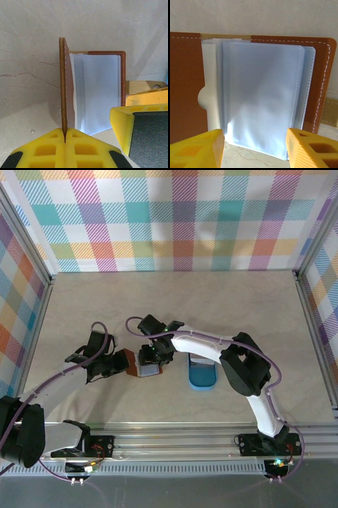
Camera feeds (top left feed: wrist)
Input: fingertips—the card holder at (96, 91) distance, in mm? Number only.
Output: 90
